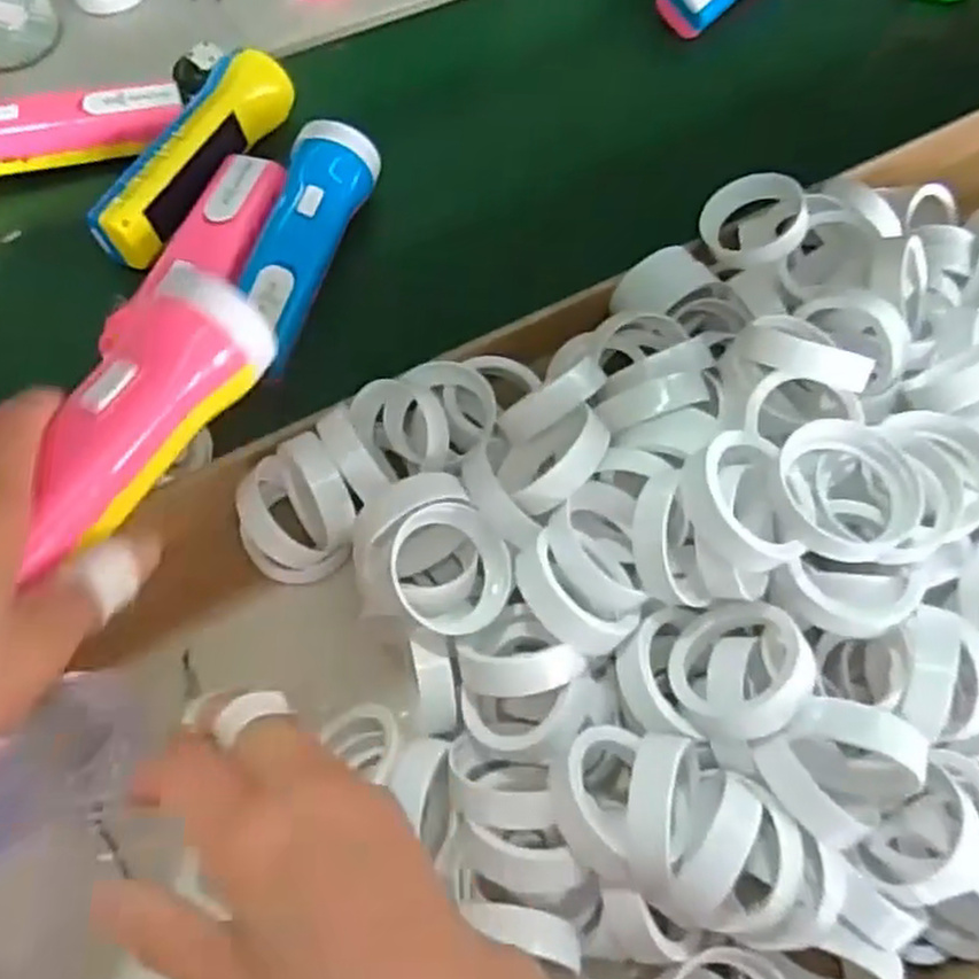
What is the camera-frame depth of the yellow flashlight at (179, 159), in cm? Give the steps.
Edge pixels: (279, 62), (104, 251)
Actual span parallel to the image plane ≈ 15.7 cm
Apparent span = √((279 - 104)² + (251 - 62)²) = 258 px
Focal length ≈ 890 px
Depth = focal length × actual span / apparent span = 890 × 15.7 / 258 = 54.2 cm
